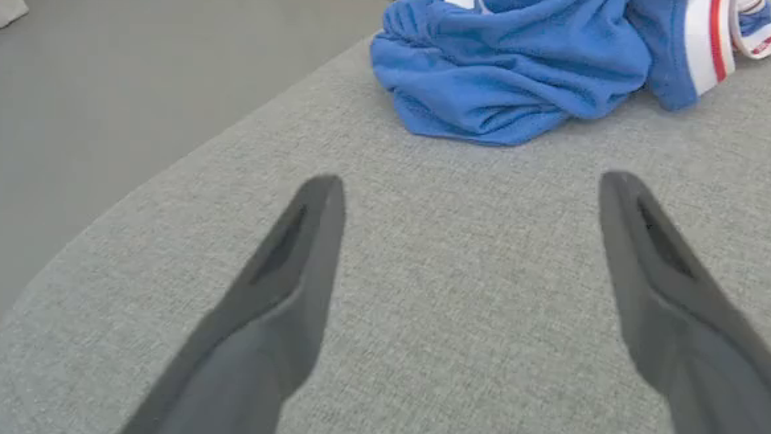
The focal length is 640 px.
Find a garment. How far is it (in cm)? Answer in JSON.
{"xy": [496, 68], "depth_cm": 30.9}
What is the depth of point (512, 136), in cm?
30.7
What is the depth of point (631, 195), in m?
0.10
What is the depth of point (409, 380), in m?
0.22
